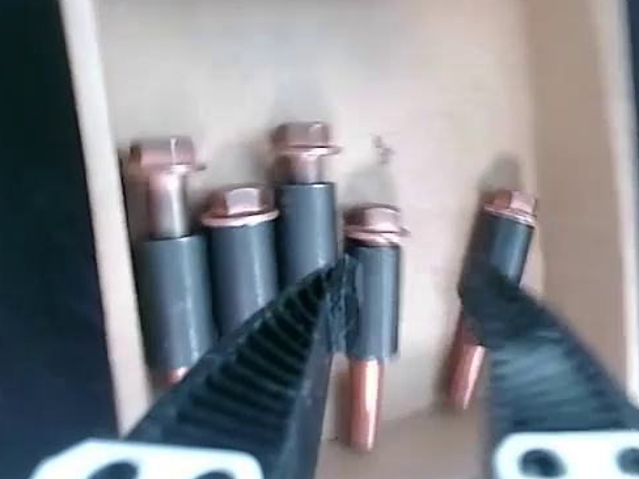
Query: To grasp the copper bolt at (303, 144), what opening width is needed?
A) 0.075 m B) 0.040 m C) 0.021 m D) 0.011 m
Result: C
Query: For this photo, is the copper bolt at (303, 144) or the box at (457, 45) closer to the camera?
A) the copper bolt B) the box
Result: A
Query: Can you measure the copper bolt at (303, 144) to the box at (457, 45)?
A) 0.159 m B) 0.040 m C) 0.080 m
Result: C
